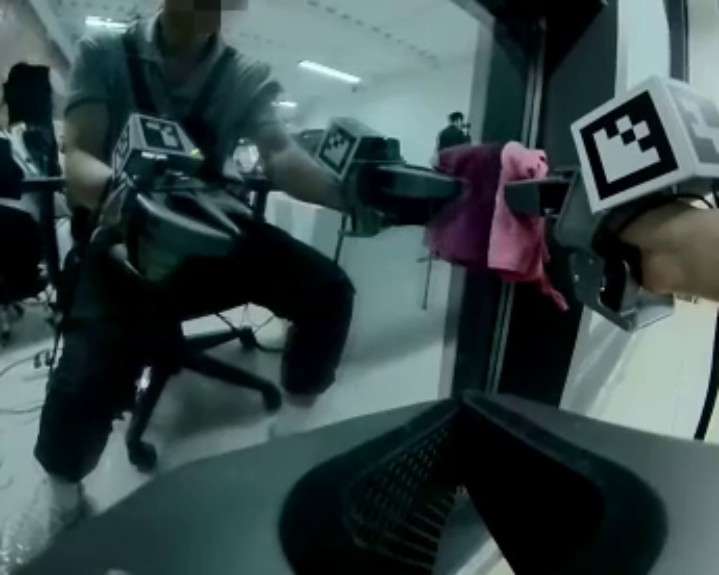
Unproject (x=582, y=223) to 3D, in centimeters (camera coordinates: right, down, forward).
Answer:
(13.9, -3.9, 16.1)

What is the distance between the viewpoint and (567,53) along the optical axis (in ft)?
0.84

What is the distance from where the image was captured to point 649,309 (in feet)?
0.53

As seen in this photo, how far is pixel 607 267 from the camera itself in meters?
0.17

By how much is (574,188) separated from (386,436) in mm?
186

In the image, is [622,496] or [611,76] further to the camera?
[611,76]

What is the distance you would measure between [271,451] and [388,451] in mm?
29

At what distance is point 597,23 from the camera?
0.21 m

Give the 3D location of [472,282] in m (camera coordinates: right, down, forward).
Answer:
(0.160, -0.005, 0.432)

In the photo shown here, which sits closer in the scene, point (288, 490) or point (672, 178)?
point (288, 490)

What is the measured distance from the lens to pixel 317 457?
7.6 centimetres

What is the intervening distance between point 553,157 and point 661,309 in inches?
9.15

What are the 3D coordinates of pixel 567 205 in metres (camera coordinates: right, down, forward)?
(0.135, -0.053, 0.170)

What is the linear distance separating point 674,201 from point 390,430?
7.79 inches

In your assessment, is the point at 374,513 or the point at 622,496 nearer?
the point at 622,496

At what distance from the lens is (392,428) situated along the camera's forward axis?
0.288 feet

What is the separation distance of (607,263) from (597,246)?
1.9 cm

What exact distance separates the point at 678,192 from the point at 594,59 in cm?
25.5

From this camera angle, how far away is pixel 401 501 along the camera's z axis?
8.0cm

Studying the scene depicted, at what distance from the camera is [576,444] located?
61 mm

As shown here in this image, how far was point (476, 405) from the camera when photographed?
9.6 cm

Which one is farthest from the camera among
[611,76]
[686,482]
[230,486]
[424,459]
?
[611,76]

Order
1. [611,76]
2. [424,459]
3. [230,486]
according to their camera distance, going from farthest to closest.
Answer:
[611,76], [424,459], [230,486]
